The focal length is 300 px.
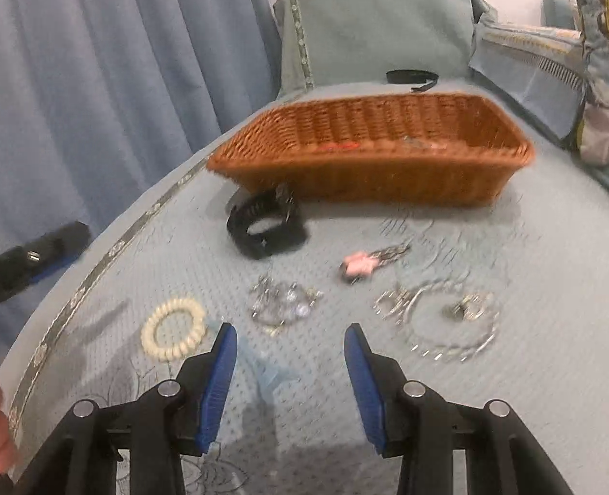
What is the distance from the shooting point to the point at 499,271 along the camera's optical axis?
16.9cm

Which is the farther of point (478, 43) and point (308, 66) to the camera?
point (308, 66)

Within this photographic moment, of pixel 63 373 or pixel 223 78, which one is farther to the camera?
pixel 223 78

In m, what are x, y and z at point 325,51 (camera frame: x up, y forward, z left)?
(0.752, 0.962, -0.086)

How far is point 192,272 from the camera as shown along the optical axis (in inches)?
9.54

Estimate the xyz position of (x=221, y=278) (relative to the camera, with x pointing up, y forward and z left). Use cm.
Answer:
(-2.4, 22.7, 6.5)

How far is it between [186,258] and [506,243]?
0.27m

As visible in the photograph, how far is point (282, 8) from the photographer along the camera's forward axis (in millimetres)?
934

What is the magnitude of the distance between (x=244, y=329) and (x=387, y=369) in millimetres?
118

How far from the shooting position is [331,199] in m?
0.27

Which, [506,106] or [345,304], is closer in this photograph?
[345,304]

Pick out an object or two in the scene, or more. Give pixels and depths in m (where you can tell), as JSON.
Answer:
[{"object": "silver chain", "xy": [443, 322]}, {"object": "pink charm", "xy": [359, 266], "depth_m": 0.187}, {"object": "cream coil bracelet", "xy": [173, 322]}, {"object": "black band", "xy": [267, 227]}, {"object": "wicker basket", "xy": [371, 174], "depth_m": 0.223}]

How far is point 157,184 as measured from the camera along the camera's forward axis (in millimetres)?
517

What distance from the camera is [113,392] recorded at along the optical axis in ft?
0.52

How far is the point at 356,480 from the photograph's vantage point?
0.329ft

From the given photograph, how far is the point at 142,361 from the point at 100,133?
513 mm

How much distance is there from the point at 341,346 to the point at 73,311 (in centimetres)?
28.8

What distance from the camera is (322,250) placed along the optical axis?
226 mm
